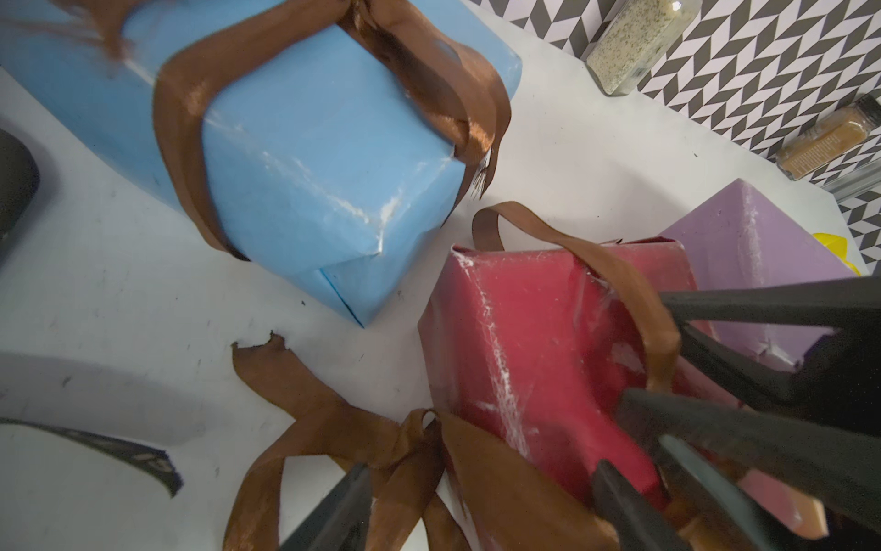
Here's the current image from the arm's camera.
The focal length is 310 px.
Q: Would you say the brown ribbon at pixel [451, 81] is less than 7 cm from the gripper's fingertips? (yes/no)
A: no
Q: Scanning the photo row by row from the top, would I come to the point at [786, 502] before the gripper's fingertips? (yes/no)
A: no
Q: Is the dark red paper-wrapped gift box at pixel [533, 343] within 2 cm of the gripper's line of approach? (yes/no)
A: no
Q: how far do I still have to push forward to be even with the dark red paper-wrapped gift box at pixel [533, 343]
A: 2.7 cm
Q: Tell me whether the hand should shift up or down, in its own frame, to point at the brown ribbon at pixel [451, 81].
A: up
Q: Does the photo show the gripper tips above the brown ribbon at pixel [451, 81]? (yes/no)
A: no
